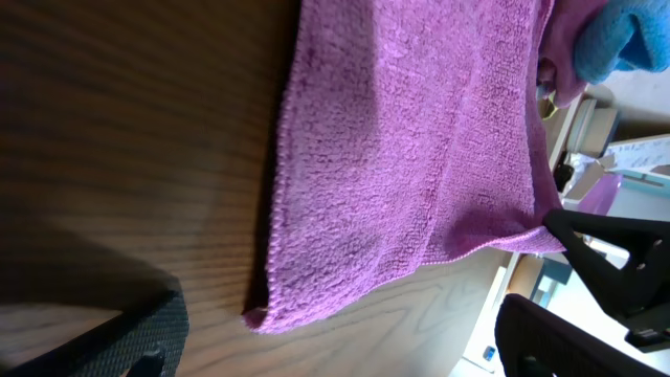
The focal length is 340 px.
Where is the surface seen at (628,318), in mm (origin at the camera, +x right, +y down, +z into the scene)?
(181, 81, 209)

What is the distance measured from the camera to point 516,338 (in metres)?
0.08

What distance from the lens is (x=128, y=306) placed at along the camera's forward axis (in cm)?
8.6

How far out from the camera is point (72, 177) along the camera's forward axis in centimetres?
6.7

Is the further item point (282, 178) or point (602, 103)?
point (602, 103)

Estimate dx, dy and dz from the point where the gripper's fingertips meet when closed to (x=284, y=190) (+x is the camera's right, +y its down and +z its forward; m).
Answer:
(-0.017, -0.033, 0.017)

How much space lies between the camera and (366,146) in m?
0.14

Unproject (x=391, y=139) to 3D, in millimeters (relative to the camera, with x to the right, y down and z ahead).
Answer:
(24, -23, 157)

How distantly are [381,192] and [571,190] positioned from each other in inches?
48.03

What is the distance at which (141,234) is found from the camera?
0.08 metres

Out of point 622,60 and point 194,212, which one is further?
point 622,60

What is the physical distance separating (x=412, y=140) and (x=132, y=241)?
13.4 centimetres

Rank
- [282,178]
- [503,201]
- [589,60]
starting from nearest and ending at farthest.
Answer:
[282,178] → [503,201] → [589,60]

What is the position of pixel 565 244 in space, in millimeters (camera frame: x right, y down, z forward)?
(163, 40, 240)

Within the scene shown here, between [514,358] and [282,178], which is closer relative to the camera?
[514,358]

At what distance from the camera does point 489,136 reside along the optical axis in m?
0.24

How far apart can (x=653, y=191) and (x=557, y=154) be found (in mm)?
1719

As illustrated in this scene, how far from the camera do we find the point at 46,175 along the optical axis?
0.208ft

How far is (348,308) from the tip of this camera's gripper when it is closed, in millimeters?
104

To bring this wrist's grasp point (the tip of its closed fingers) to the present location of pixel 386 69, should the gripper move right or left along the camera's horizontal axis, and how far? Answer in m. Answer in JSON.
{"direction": "right", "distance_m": 0.021}

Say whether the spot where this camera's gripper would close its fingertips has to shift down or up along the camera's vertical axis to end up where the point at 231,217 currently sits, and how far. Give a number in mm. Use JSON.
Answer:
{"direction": "up", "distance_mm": 25}

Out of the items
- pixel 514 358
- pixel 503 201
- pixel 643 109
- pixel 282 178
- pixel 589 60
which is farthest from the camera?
pixel 643 109

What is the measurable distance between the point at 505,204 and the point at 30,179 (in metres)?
0.27

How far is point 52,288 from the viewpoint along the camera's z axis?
71 millimetres

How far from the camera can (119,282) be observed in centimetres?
8.2

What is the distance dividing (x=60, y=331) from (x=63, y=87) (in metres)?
0.05
